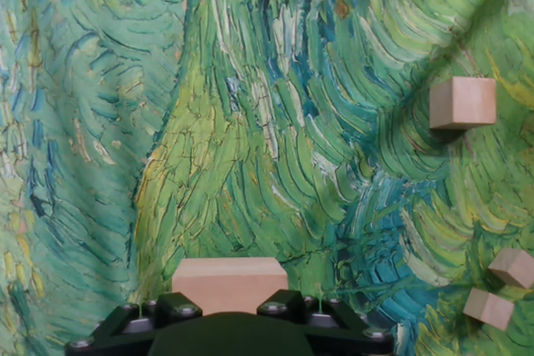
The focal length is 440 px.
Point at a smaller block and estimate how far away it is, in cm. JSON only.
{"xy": [488, 308], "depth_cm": 30.8}
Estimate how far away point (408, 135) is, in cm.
32.5
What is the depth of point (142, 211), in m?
0.298
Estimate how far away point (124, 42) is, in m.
0.302
